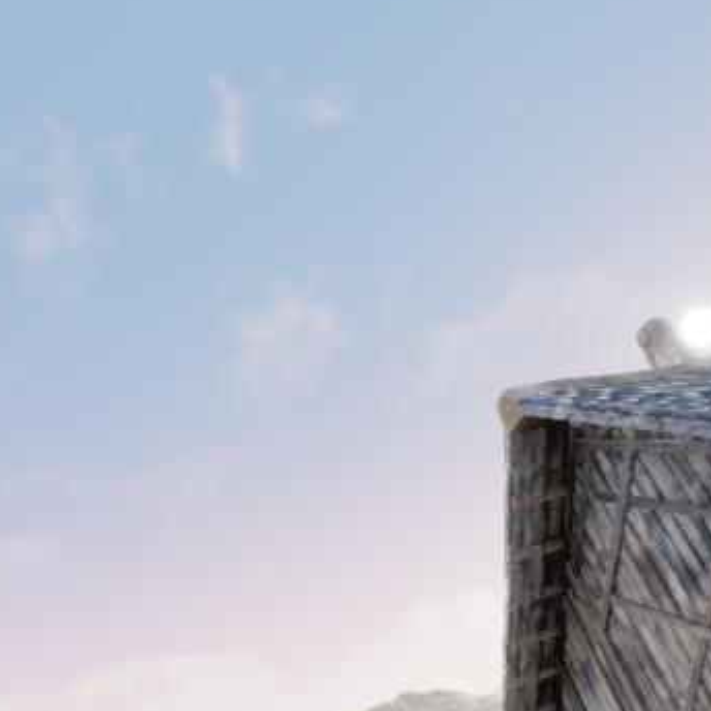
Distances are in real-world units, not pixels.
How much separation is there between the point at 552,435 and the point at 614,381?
0.78 meters

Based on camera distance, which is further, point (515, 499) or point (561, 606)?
point (561, 606)

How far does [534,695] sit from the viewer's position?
21.0ft

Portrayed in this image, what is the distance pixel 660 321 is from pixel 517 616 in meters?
7.87

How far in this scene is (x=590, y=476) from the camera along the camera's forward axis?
581 centimetres

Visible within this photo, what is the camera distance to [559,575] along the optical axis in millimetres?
6261

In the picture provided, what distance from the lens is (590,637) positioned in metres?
5.98

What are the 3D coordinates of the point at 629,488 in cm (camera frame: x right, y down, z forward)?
(229, 116, 536)

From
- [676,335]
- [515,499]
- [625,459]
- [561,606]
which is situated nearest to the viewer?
[625,459]

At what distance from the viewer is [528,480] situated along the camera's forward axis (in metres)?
5.94

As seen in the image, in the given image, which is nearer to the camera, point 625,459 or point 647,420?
point 647,420

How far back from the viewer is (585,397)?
204 inches

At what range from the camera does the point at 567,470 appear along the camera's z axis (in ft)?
19.9

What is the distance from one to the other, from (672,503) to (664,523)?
228 millimetres

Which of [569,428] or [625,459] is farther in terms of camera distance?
[569,428]

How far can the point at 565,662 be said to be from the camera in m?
6.38

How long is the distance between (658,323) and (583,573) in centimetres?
748

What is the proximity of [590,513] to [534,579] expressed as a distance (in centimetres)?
89

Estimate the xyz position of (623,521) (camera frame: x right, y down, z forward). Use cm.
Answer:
(229, 147, 543)

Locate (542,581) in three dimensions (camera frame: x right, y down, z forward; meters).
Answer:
(1.85, 2.28, 6.20)

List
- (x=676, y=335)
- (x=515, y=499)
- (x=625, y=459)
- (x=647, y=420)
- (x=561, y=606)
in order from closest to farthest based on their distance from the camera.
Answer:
(x=647, y=420)
(x=625, y=459)
(x=515, y=499)
(x=561, y=606)
(x=676, y=335)

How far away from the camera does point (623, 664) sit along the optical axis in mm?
5554

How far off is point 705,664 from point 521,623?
1852 mm
